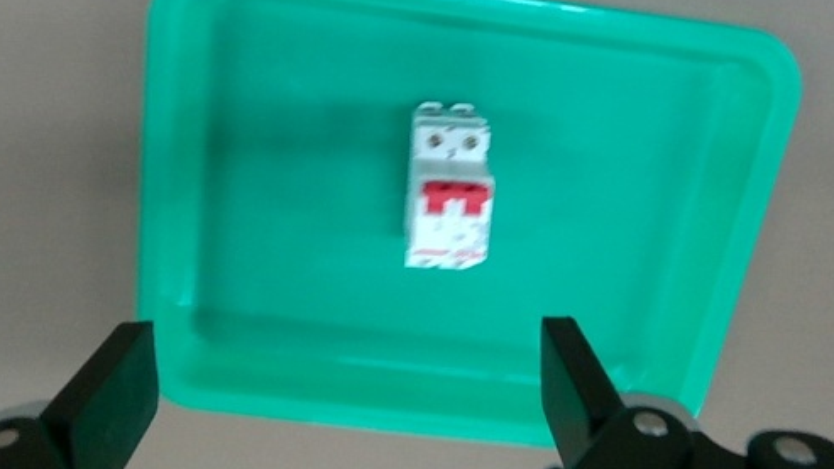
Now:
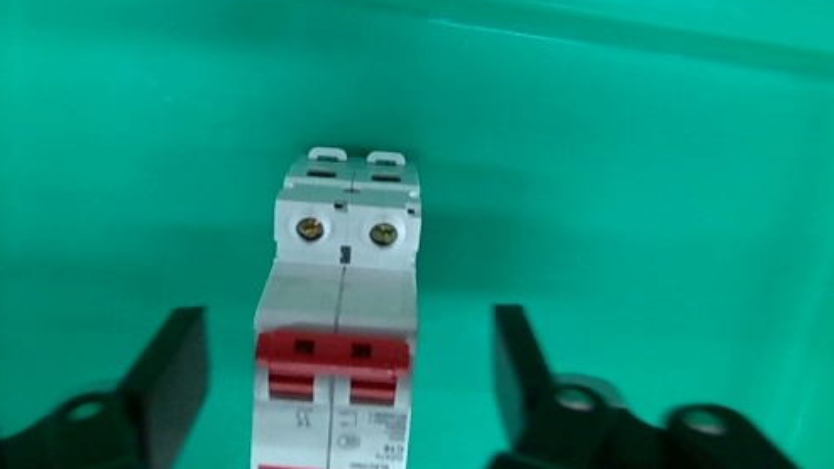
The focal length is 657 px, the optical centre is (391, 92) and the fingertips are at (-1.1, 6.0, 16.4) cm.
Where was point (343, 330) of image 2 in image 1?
[460, 182]
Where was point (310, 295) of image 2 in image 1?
[440, 169]
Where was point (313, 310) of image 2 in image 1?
[444, 174]
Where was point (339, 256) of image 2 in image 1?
[449, 153]
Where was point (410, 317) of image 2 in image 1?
[488, 176]
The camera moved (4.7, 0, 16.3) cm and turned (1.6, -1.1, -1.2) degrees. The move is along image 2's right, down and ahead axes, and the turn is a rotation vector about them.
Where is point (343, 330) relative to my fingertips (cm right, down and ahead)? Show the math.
In image 1: (460, 182)
Lens distortion: small
Without the rotation = (460, 182) rotated by (-1.6, 1.1, 1.2) degrees = (471, 203)
Parallax in x = 471 - 343 = 128 px
Pixels from centre = 471 - 391 = 80 px
Depth = (focal length · move right - pixels from centre · move ahead) / parallax = (657 · 4.7 - 80 · 16.3) / 128 = (3087.9 - 1304) / 128 = 1783.9 / 128 = 13.9 cm
Right of the camera = (x - centre x) · depth / focal length = (343 - 391) · 13.9 / 657 = -1.0 cm
Down from the camera = (y - centre y) · depth / focal length = (330 - 92) · 13.9 / 657 = 5.0 cm
Offset = (right, down, depth) - fingertips = (-1.0, 5.0, 13.9) - (-1.1, 6.0, 16.4) = (0.1, -1.0, -2.5) cm
Between the fingers? maybe
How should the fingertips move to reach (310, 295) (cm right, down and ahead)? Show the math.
In image 1: (440, 169)
Lens distortion: small
Without the rotation = (440, 169) rotated by (-1.6, 1.1, 1.2) degrees = (451, 189)
Parallax in x = 451 - 310 = 141 px
Pixels from centre = 451 - 391 = 60 px
Depth = (focal length · move right - pixels from centre · move ahead) / parallax = (657 · 4.7 - 60 · 16.3) / 141 = (3087.9 - 978) / 141 = 2109.9 / 141 = 15.0 cm
Right of the camera = (x - centre x) · depth / focal length = (310 - 391) · 15.0 / 657 = -1.8 cm
Down from the camera = (y - centre y) · depth / focal length = (295 - 92) · 15.0 / 657 = 4.6 cm
Offset = (right, down, depth) - fingertips = (-1.8, 4.6, 15.0) - (-1.1, 6.0, 16.4) = (-0.7, -1.4, -1.4) cm
Between the fingers? maybe
